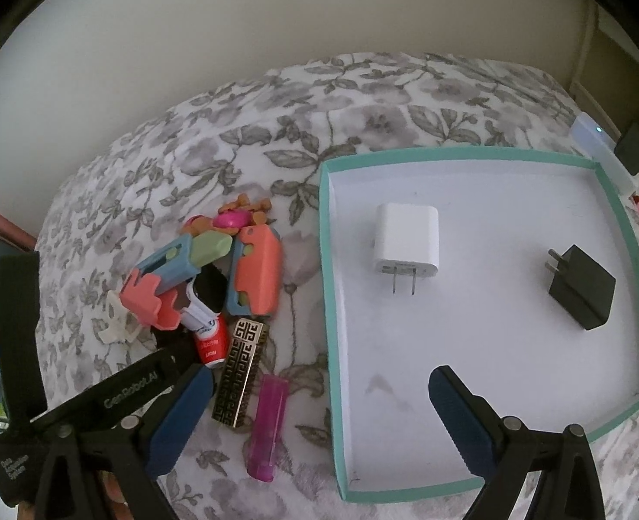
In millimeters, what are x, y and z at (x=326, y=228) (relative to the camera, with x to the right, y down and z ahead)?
(5, -21, 178)

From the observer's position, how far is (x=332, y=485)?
13.3cm

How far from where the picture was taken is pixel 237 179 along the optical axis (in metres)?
0.255

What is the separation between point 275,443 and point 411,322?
0.413 ft

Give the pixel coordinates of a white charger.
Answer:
(407, 240)

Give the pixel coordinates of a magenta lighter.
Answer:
(266, 424)

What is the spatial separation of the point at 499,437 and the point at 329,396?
0.410 ft

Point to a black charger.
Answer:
(582, 286)

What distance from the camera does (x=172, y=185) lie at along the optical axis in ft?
0.928

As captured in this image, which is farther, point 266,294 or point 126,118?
point 126,118

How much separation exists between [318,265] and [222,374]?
0.106 m

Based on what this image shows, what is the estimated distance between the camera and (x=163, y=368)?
0.111 m

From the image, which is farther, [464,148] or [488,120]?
[488,120]

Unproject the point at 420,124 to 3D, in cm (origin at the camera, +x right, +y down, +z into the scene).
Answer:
(9.8, -13.7, 22.7)

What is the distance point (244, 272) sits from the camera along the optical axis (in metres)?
0.187

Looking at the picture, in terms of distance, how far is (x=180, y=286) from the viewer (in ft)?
0.555

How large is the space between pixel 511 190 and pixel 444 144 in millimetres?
76

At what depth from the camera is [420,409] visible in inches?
5.54

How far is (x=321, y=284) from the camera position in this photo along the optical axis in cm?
19.2

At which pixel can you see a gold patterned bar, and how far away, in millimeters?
(240, 373), 164 millimeters
